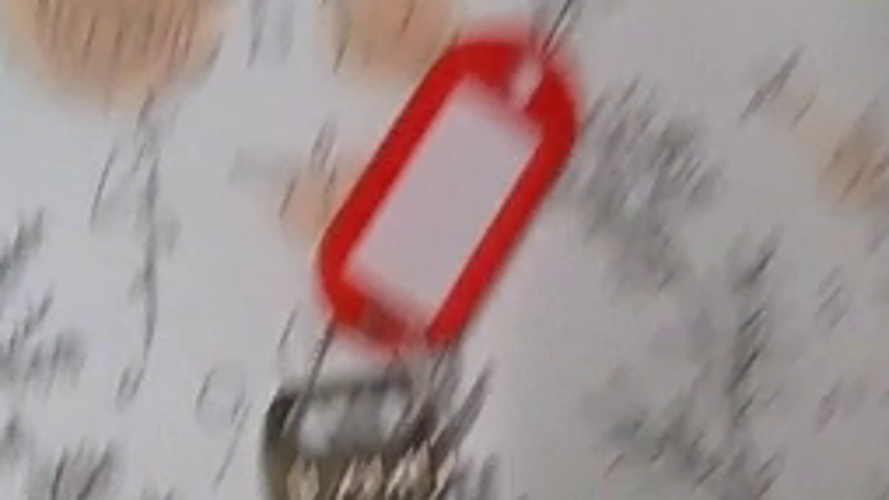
Q1. Given a 53 millimeters finger opening, is the red tag too wide? Answer yes or no.
A1. No.

Q2. Is the key located up or down from the red tag, as seen in the picture?
A2. Down.

